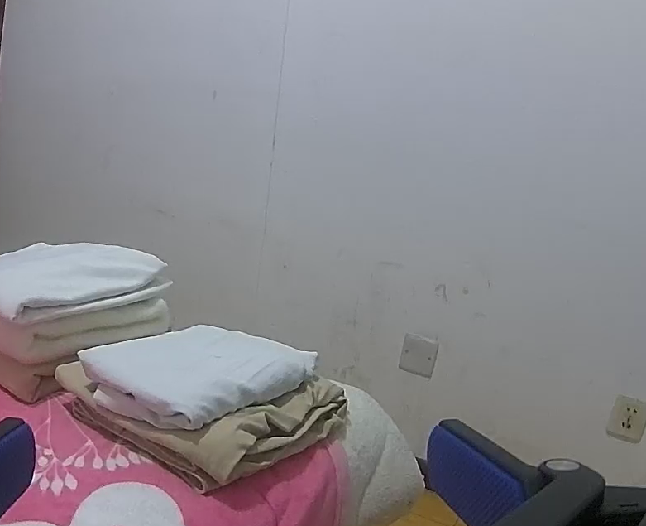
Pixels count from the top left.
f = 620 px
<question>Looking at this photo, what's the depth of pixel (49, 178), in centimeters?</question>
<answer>193.8 centimeters.</answer>
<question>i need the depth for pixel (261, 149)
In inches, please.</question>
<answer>60.8 inches.</answer>
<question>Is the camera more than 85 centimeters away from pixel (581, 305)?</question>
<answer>Yes.</answer>
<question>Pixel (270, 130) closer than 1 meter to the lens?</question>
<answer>No.</answer>
